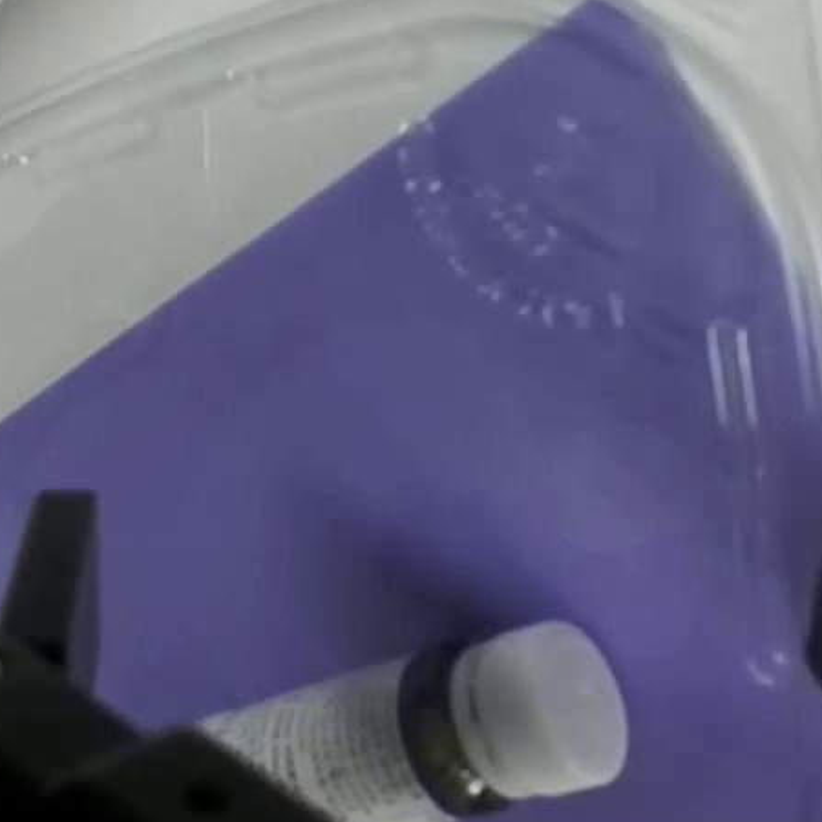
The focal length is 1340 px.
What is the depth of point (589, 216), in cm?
17.6
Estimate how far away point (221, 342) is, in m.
0.216
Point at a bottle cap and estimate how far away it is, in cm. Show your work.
Position in the image: (536, 691)
Edge pixels: (519, 629), (560, 794)
Apparent span = sqrt((560 - 519)^2 + (794 - 629)^2) = 170 px
Actual span: about 2.2 cm
Depth = focal length * actual span / apparent span = 1340 * 2.2 / 170 = 17.3 cm
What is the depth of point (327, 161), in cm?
19.7
